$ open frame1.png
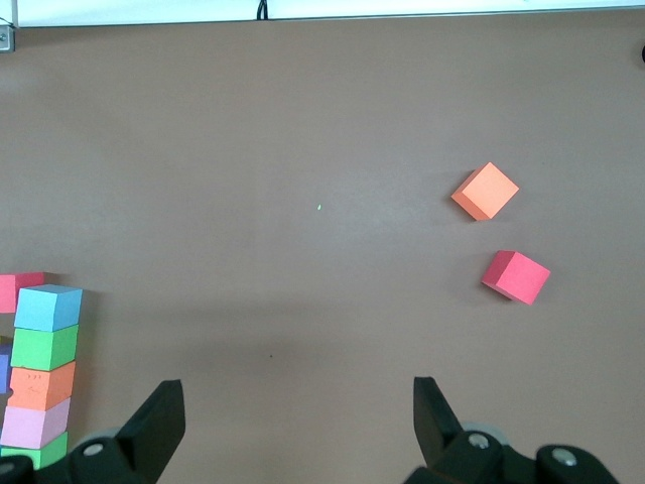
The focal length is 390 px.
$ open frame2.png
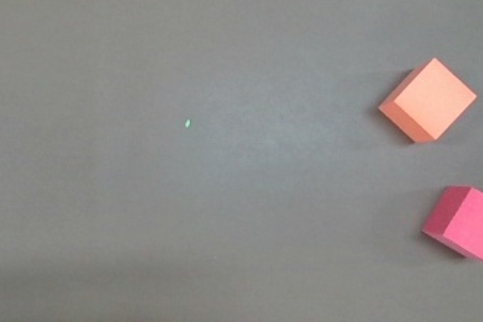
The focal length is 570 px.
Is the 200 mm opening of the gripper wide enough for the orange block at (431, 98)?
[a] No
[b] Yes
b
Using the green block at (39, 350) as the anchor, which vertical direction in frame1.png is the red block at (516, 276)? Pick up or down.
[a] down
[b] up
b
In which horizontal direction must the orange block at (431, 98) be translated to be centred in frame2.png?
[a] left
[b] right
a
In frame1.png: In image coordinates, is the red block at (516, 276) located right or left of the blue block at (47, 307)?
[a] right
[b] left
a
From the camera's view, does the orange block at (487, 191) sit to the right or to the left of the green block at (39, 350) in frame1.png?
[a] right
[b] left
a
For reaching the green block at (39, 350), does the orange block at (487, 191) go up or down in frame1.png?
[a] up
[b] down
b
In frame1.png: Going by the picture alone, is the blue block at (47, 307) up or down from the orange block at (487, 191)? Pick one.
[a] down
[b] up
a
